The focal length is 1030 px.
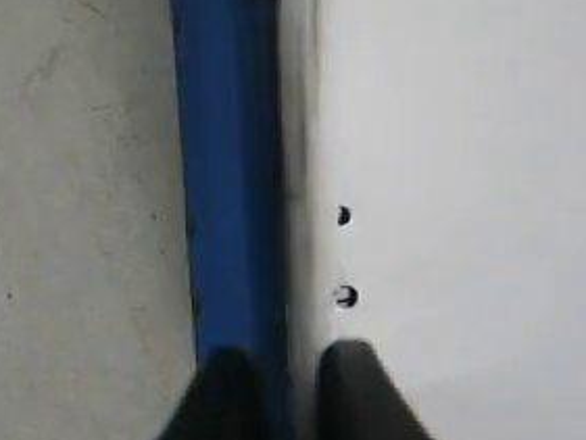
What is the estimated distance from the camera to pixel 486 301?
25.1 cm

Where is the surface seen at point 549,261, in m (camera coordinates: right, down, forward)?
(0.061, 0.010, 0.247)

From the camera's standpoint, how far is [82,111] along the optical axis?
0.288 m

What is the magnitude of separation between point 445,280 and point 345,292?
2.6 cm

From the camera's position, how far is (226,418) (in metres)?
0.098

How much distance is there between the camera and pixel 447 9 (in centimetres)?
26.0

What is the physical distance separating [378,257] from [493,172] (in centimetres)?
3.6

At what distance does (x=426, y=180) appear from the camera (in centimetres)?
25.7

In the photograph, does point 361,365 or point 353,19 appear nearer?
point 361,365

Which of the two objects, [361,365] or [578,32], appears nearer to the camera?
[361,365]

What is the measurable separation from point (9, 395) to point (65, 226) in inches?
1.92

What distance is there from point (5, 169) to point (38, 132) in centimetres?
1.5

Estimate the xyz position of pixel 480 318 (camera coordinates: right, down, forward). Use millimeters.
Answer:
(45, 23, 251)

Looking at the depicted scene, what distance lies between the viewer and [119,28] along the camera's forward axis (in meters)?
0.286

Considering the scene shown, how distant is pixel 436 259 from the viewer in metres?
0.255

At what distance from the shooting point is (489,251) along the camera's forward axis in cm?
25.2

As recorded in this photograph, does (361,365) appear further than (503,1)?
No

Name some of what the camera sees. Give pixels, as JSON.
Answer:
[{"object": "blue binder", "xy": [215, 65]}]
